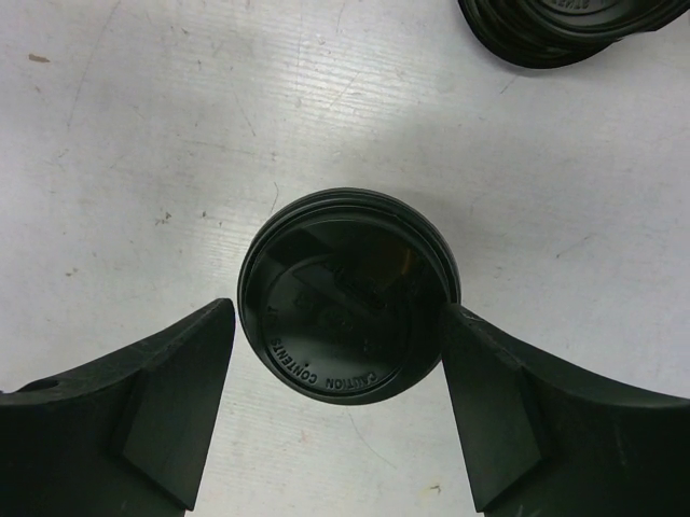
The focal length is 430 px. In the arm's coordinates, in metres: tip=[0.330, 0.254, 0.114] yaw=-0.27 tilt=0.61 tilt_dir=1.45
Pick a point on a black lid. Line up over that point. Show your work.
Black lid: at (348, 277)
Where the gripper would land: (336, 304)
Offset right in the image ≈ 0.004 m
Offset up in the image ≈ 0.011 m
Image right, in the arm's axes = (cos(yaw), sin(yaw)) = (cos(-0.27), sin(-0.27)) = (0.964, -0.267)
Image up, in the arm's axes = (-sin(yaw), cos(yaw)) = (0.267, 0.964)
Move = offset right × image right + offset up × image up = 0.004 × (0.964, -0.267) + 0.011 × (0.267, 0.964) = (0.007, 0.010) m
Target = tip + move = (0.330, 0.254) + (0.007, 0.010) = (0.337, 0.264) m
Distance to move = √(0.007² + 0.010²) = 0.012 m
Lined up before the move (within 0.02 m)? 0.012 < 0.02, so yes
